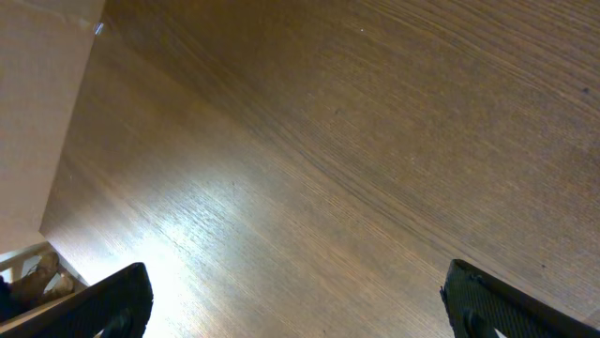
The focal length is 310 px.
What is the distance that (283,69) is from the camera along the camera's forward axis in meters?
0.330

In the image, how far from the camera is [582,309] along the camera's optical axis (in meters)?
0.255

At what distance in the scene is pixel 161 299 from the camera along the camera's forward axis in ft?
1.445

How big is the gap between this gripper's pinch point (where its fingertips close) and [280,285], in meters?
0.287

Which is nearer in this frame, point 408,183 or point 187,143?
point 408,183

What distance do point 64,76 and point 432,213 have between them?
1.712 ft

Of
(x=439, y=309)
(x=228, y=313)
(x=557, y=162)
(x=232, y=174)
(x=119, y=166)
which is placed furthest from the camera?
(x=119, y=166)

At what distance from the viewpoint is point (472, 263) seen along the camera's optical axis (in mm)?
282

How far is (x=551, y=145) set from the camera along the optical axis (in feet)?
0.820

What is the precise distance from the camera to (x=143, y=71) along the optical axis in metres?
0.404

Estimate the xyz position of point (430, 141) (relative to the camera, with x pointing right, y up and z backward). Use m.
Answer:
(0.122, 0.027, -0.284)

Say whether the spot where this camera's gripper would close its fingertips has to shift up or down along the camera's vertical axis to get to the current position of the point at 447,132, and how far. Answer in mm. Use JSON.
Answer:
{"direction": "up", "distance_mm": 67}

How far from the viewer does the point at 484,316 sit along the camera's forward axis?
0.077 m

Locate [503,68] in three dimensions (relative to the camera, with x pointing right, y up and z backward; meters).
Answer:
(0.173, 0.086, -0.256)

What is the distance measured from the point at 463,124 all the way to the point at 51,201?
62.9 cm

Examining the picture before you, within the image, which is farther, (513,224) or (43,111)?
(43,111)

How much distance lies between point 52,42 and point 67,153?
0.169m

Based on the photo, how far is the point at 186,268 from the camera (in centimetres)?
41.6

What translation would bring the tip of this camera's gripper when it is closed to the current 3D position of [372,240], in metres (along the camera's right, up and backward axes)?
(0.075, -0.040, -0.219)

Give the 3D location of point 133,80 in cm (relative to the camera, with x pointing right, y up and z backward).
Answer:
(-22.9, 12.2, -41.3)

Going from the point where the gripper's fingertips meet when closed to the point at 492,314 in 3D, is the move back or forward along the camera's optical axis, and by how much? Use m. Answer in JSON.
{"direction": "back", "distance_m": 0.022}

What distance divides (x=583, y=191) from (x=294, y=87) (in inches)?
10.71

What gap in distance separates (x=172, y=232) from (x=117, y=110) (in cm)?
19.0

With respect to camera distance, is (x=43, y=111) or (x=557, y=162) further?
(x=43, y=111)

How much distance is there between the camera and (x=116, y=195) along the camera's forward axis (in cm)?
45.1

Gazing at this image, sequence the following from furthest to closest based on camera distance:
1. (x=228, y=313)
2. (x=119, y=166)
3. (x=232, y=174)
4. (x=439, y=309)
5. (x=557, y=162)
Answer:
1. (x=119, y=166)
2. (x=228, y=313)
3. (x=232, y=174)
4. (x=439, y=309)
5. (x=557, y=162)

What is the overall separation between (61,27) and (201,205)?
305 mm
